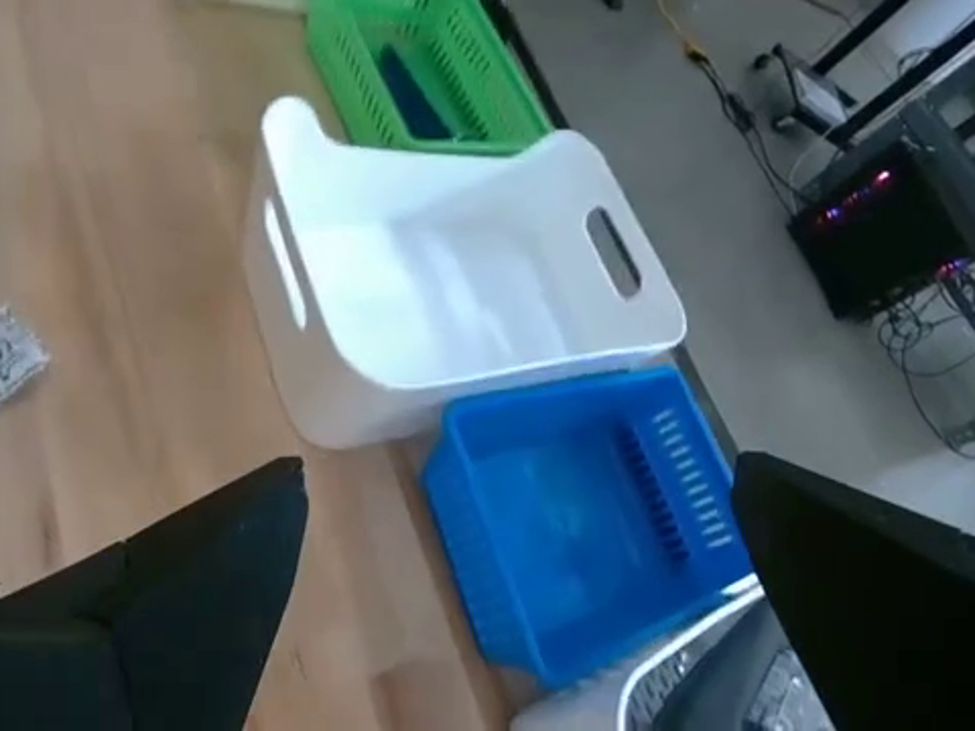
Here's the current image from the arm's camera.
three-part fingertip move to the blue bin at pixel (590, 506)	5.2 cm right, then 13.7 cm down, then 20.4 cm forward
